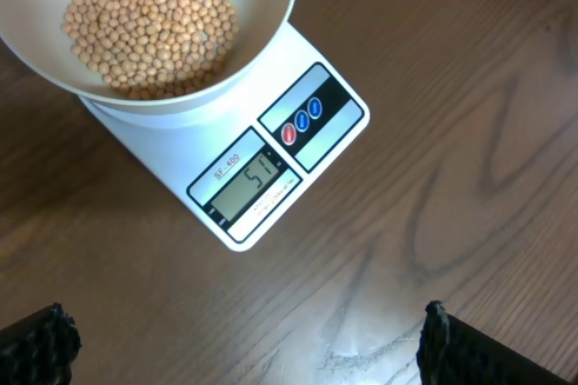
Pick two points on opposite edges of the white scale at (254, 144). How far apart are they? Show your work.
True span ≈ 14.9 cm
Edges: (160, 178), (301, 37)
Span in the image = √((301 − 160)² + (178 − 37)²) = 199 px
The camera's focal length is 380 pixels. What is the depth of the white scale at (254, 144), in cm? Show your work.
Distance = focal length × true span ÷ span in the image = 380 × 14.9 ÷ 199 = 28.5 cm
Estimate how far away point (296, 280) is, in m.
0.287
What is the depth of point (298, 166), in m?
0.282
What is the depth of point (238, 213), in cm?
27.2
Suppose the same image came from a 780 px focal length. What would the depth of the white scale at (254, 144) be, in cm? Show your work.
Distance = focal length × true span ÷ span in the image = 780 × 14.9 ÷ 199 = 58.4 cm
